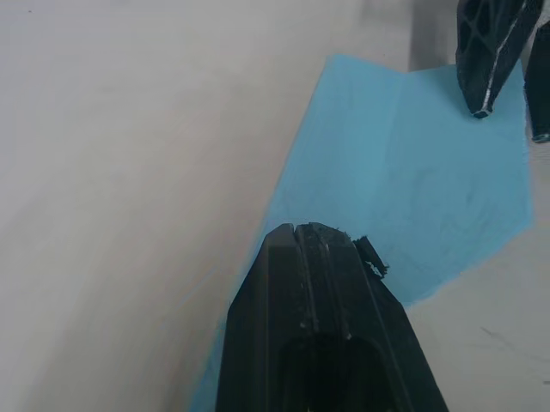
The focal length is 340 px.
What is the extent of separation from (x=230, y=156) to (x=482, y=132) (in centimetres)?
8.6

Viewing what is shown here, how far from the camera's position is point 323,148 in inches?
4.52

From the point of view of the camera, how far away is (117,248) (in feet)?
0.329

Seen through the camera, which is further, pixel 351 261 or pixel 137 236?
pixel 137 236

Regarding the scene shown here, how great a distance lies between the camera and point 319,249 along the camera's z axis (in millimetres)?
72

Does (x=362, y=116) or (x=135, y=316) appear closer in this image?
(x=135, y=316)

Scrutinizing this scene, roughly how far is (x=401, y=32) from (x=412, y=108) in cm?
5.5

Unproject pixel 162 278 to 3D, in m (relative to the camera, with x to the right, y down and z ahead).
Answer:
(-0.032, 0.021, 0.095)

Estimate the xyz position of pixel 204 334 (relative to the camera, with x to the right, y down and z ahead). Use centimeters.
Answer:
(-1.8, 3.3, 8.6)

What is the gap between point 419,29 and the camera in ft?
0.500

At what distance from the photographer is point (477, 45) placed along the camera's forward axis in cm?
11.4

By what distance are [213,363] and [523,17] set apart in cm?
13.4

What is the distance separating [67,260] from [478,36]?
15.0cm

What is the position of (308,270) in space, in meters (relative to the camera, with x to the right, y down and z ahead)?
(0.006, 0.013, 0.066)

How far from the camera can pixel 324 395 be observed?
0.056 meters

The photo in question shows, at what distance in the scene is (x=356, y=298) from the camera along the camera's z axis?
63 mm

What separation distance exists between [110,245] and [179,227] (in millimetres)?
21

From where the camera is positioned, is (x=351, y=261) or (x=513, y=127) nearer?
(x=351, y=261)

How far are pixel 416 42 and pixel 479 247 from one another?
102mm

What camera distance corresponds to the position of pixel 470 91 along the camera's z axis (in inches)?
4.42

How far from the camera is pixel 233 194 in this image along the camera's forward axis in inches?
4.32
